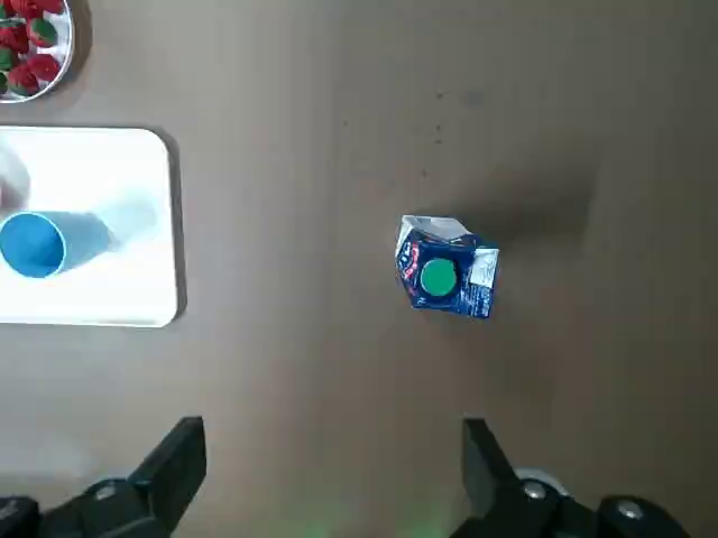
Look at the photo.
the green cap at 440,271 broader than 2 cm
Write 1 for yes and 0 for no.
1
